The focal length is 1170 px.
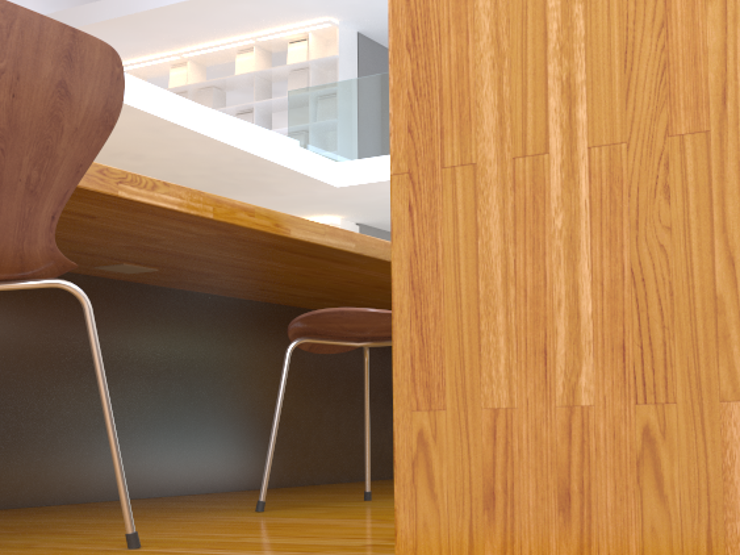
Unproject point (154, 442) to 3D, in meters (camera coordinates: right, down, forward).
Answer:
(-0.56, 0.43, 3.08)

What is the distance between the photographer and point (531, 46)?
2.31ft

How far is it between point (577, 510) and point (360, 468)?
329 centimetres

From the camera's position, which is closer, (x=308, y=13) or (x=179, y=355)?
(x=179, y=355)

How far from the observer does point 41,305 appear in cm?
280

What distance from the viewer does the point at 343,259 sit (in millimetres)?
2716

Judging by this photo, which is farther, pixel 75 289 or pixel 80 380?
pixel 80 380

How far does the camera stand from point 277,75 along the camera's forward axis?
12.5 m

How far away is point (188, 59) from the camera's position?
13049 mm

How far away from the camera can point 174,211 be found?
214 cm

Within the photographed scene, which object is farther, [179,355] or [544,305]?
[179,355]

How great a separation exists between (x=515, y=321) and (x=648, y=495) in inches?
5.1

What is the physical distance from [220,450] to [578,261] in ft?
8.94

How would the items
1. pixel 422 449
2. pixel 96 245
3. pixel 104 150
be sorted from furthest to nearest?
pixel 104 150, pixel 96 245, pixel 422 449

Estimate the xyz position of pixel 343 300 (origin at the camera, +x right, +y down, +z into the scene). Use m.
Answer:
(-0.08, 0.07, 3.51)

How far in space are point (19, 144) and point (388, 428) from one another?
8.84ft

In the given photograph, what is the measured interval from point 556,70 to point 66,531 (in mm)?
1490

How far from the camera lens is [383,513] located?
2.22 metres

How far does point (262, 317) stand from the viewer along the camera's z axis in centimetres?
351

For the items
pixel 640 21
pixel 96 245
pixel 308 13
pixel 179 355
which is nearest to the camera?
pixel 640 21

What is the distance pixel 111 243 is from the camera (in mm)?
2483

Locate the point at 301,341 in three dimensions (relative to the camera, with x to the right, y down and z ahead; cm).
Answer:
(-14, 13, 244)

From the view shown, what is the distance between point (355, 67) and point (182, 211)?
1025 cm
